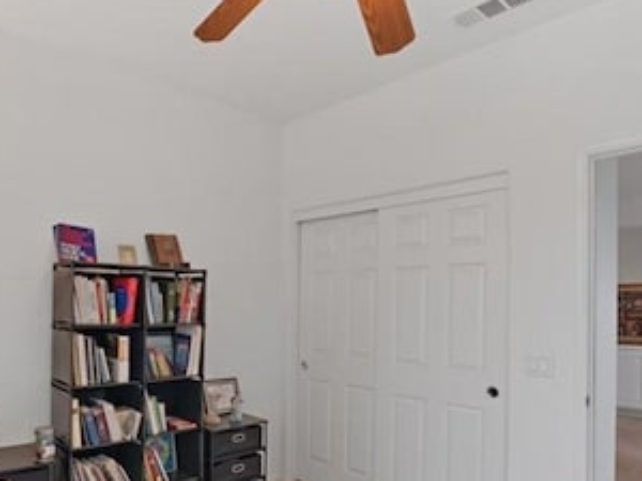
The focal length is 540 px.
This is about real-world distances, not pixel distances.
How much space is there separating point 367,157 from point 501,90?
87cm

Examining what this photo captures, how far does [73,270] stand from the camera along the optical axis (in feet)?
8.27

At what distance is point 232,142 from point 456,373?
2.12m

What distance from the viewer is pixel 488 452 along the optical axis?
9.99ft

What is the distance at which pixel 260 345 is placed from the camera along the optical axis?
3.90m

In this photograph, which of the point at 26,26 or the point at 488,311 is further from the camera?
the point at 488,311

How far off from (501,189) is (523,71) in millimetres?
584

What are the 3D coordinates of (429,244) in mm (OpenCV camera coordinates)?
(592, 52, 3427)

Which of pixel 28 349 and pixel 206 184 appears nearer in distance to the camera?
pixel 28 349

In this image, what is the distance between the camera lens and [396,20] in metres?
1.71

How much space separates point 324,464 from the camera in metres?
3.80

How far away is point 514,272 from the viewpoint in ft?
10.0

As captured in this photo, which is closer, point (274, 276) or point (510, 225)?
point (510, 225)

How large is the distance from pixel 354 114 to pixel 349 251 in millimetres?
908

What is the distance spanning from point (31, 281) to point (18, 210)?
379 millimetres

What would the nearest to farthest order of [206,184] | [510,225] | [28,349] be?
[28,349]
[510,225]
[206,184]

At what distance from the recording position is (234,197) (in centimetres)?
384

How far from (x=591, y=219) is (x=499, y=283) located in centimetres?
51

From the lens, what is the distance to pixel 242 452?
3213mm

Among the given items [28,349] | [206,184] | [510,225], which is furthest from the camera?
[206,184]

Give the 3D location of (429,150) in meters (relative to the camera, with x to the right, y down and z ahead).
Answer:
(0.57, -0.50, 3.44)

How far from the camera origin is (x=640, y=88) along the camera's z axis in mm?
2801

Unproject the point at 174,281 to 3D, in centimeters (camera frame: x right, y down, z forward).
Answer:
(-88, 24, 305)
